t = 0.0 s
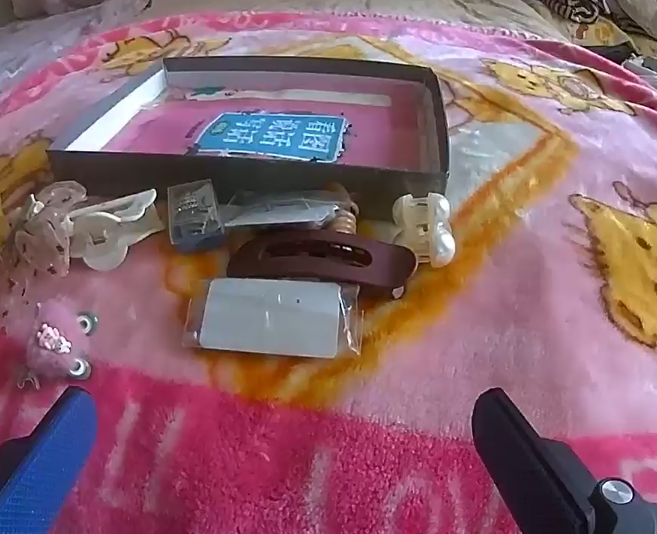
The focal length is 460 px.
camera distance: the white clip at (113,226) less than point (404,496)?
no

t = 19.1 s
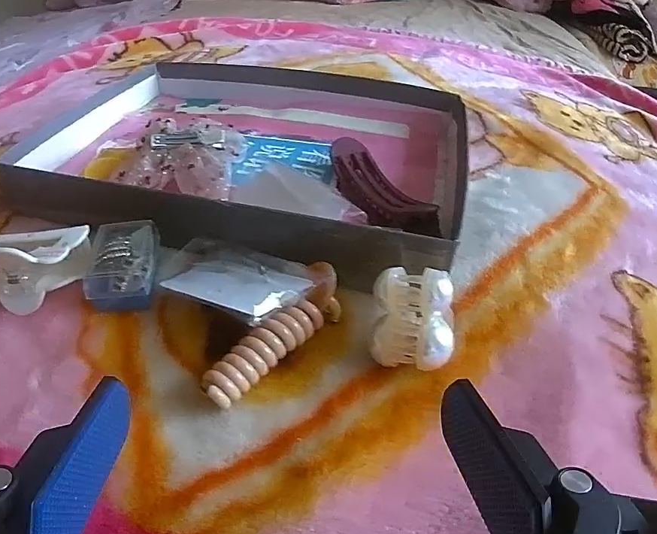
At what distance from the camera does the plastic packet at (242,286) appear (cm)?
19.4

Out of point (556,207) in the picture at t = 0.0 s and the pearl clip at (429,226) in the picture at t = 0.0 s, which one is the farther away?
point (556,207) in the picture at t = 0.0 s

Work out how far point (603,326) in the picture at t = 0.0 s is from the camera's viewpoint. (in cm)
23.5

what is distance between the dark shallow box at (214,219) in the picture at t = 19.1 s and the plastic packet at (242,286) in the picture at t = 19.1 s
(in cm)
4.8

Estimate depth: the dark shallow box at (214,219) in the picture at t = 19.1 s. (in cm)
22.4

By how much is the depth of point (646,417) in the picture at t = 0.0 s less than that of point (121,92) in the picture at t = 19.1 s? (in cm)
18.3

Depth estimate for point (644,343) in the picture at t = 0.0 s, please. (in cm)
22.7

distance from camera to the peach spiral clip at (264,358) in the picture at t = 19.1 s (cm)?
18.6

